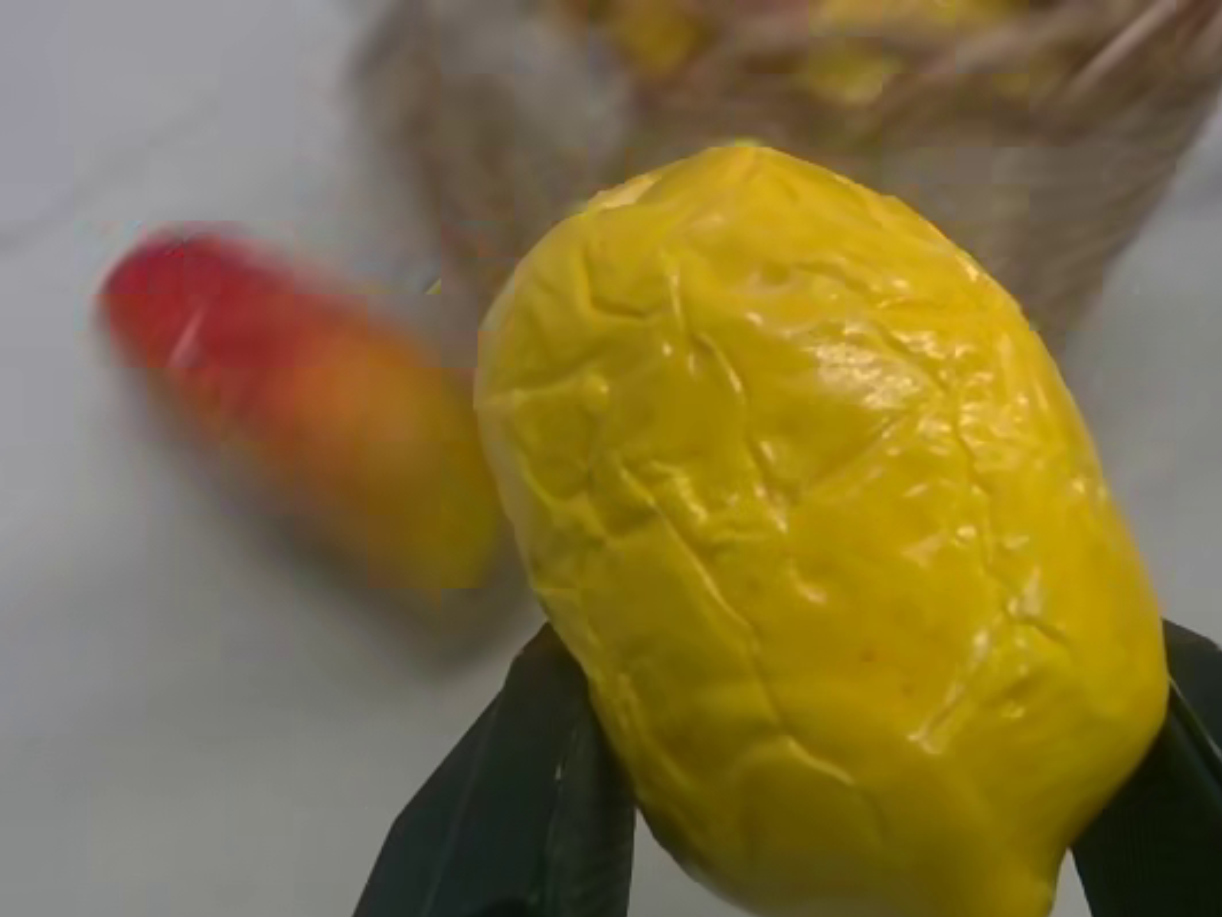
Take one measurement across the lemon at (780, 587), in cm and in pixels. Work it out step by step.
Actual span ≈ 4.4 cm
Endpoints: (588, 682), (1087, 437)
Apparent span = √((1087 - 588)² + (682 - 437)²) = 556 px
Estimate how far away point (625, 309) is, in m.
0.070
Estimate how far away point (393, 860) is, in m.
0.064
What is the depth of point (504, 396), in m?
0.075
